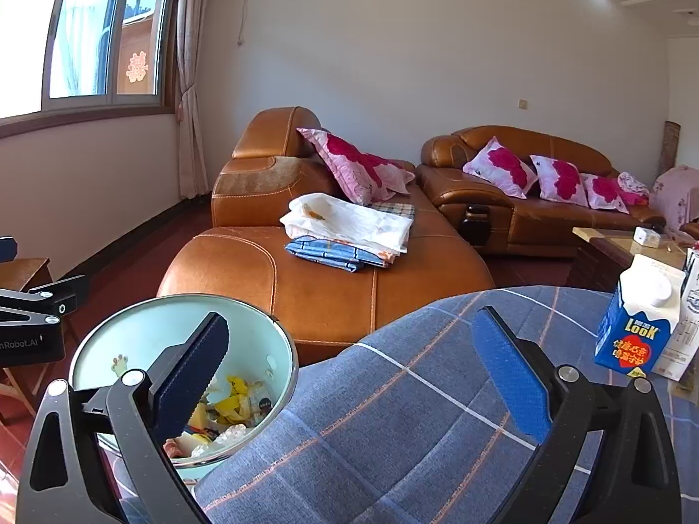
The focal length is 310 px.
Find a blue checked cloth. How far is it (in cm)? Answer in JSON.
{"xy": [322, 251], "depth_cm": 85.8}
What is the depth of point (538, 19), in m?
2.050
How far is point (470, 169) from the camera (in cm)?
200.8
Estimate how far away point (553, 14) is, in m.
2.004
